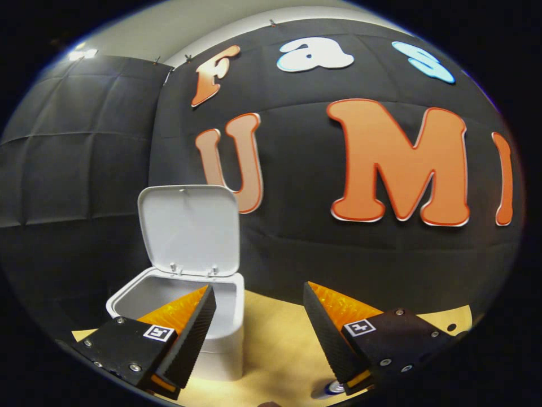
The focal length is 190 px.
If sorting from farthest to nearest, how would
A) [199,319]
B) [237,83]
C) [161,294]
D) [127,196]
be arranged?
[127,196], [237,83], [161,294], [199,319]

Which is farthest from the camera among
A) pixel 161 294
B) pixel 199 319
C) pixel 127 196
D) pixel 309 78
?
pixel 127 196

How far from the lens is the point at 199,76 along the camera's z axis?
0.55 meters

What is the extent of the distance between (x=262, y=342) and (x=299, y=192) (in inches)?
18.13

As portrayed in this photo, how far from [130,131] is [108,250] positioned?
2.049ft

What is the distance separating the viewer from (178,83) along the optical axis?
607 millimetres

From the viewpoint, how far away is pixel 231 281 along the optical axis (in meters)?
0.28

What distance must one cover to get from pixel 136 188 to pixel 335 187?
0.77m

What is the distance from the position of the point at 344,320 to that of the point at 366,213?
331 mm

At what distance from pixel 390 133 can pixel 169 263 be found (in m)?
0.55

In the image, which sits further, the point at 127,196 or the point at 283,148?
the point at 127,196

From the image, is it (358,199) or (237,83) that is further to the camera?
(237,83)

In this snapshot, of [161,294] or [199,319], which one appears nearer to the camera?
[199,319]

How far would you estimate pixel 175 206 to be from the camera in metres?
0.27

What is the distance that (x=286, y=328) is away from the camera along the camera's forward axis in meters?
0.41

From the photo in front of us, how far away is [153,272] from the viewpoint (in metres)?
0.28

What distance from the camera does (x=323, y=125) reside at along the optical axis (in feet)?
1.24

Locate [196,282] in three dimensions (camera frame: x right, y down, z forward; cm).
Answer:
(-13.6, 16.9, 28.7)

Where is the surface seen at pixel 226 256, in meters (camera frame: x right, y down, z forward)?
(-0.077, 0.106, 0.299)

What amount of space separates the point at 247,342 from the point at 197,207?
1.372ft

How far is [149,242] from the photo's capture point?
0.28 metres

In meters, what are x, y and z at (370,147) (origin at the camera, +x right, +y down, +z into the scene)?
(0.218, -0.136, 0.332)

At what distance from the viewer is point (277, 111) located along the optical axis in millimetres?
427
